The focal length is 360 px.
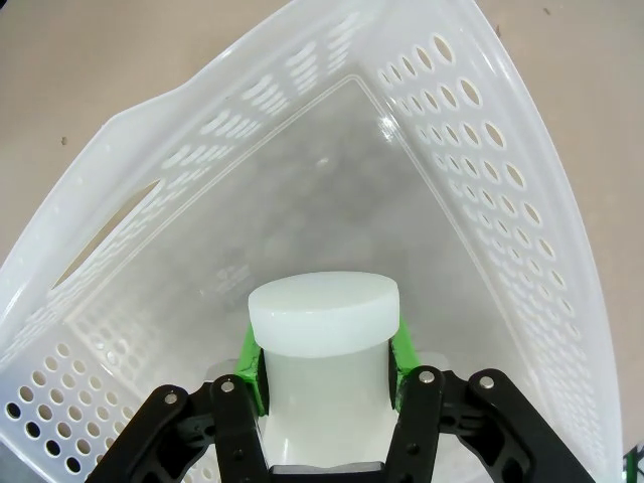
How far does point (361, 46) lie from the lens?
108mm

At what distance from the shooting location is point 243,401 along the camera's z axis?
94mm

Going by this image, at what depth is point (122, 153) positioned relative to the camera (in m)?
0.064

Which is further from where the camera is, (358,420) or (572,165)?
(572,165)

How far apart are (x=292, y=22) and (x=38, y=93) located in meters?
0.139

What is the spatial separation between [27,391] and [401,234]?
181 millimetres

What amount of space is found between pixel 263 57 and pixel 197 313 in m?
0.122

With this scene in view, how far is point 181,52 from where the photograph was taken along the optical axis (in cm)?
12.1

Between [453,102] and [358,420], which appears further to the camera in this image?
[358,420]

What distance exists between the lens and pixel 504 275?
0.494 feet

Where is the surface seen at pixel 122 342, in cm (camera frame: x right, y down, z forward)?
(-10.0, 4.6, 16.1)

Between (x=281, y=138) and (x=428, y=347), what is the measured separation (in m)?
0.118

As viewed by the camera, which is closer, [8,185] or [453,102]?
[453,102]

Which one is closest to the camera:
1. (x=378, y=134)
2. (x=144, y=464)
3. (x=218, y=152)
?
(x=144, y=464)

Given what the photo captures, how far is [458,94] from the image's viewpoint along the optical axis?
8.2cm

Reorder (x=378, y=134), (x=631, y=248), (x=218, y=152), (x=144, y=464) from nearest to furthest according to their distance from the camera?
(x=144, y=464), (x=218, y=152), (x=378, y=134), (x=631, y=248)

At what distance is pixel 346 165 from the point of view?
0.140 meters

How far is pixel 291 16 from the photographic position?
6.0cm

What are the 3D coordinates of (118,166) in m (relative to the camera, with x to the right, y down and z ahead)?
(-0.042, -0.017, 0.065)

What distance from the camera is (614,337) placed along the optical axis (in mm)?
180

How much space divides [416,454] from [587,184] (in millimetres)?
154

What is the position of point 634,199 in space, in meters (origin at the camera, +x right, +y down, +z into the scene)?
(0.176, -0.029, 0.149)
